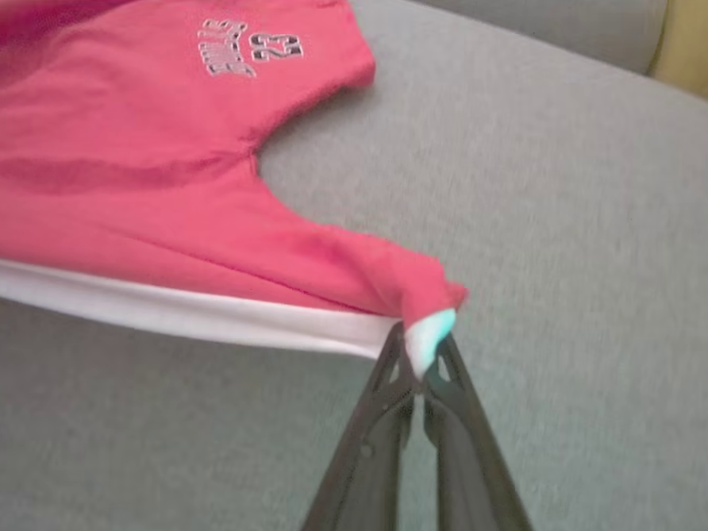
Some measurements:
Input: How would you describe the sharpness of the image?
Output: Slightly soft and blurry.
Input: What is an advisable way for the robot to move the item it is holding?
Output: It should lift the fabric slowly and keep a firm grip on the corner so that the cloth does not slip or snag.
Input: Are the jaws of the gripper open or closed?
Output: The jaws appear to be closed, pinching a piece of fabric between their tips.
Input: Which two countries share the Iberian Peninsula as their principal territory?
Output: Spain and Portugal occupy most of the Iberian Peninsula.
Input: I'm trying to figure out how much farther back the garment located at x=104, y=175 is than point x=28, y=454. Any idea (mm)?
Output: 34 millimeters
